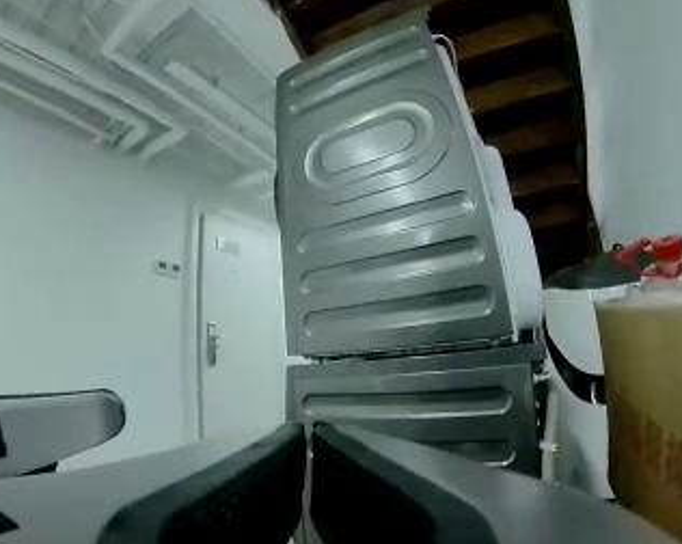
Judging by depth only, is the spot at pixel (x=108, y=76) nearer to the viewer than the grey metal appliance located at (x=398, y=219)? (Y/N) N
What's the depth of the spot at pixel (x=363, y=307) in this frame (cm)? 65.3 cm
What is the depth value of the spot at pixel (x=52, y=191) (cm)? 139.4 cm
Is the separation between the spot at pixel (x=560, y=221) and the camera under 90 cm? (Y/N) N
